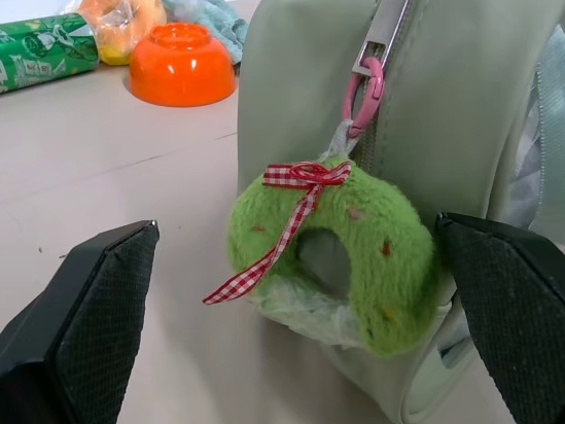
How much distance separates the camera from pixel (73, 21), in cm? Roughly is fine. 37 cm, roughly.
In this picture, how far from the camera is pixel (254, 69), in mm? Somewhere near 129 mm.
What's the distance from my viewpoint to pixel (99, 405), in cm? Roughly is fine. It's roughly 7 cm from the lens.
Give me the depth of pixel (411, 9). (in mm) About 101 mm.
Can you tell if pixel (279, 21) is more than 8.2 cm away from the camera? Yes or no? yes
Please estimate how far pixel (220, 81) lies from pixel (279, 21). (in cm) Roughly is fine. About 28 cm.
